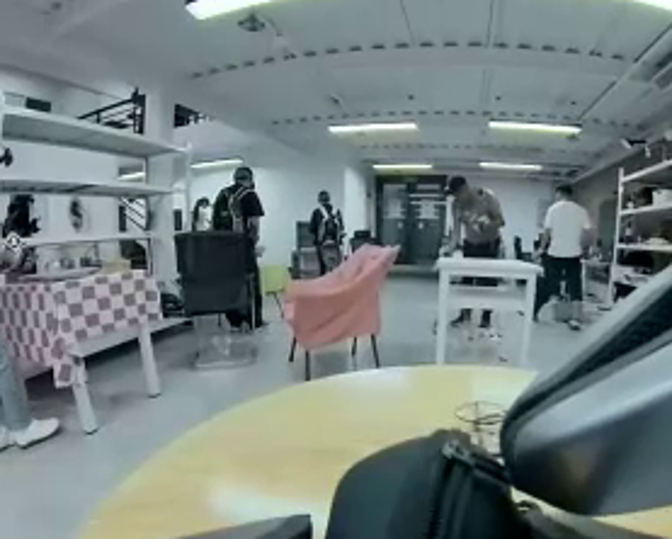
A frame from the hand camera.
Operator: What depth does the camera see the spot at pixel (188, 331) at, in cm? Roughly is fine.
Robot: ~390 cm
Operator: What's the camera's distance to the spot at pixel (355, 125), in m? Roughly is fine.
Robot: ~5.02 m
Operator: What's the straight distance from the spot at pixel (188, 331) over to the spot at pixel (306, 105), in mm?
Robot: ~3501 mm
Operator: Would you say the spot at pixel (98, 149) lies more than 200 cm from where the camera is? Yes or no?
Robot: Yes
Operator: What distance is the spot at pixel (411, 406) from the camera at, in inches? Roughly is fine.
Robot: ~14 in
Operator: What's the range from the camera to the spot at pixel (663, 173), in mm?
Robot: ~3005 mm
